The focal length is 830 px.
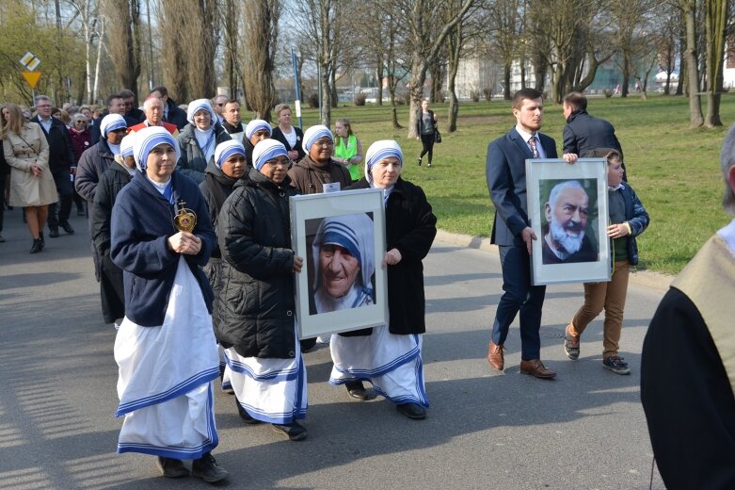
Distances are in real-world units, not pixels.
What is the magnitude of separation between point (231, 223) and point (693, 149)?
2189cm

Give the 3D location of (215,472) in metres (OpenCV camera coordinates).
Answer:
(-0.86, 1.28, 4.69)

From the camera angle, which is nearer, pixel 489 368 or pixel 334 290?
pixel 334 290

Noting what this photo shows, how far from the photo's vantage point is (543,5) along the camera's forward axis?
46.1 meters

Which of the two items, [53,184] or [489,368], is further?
[53,184]

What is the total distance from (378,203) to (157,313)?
1712 millimetres

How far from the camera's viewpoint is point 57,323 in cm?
845

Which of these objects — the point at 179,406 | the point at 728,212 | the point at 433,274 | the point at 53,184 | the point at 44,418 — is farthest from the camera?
the point at 53,184

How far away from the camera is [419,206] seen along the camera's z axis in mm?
5836

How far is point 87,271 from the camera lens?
435 inches

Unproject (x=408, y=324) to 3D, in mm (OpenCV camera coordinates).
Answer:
(287, 551, 5762)

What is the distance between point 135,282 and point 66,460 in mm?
1250

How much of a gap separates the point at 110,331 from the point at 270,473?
3874mm

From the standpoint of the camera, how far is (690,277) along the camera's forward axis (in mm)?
1788

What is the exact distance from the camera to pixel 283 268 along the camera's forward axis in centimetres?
520

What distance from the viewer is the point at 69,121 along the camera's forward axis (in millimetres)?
18500

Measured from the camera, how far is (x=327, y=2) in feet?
132

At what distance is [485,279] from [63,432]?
19.3 feet

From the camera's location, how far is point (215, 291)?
20.8 feet

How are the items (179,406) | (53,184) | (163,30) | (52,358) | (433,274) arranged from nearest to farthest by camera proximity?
(179,406), (52,358), (433,274), (53,184), (163,30)

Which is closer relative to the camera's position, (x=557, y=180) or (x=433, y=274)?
(x=557, y=180)

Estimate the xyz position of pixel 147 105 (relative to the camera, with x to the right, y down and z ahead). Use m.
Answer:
(-2.37, -1.51, 8.96)

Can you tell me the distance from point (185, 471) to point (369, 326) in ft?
5.08
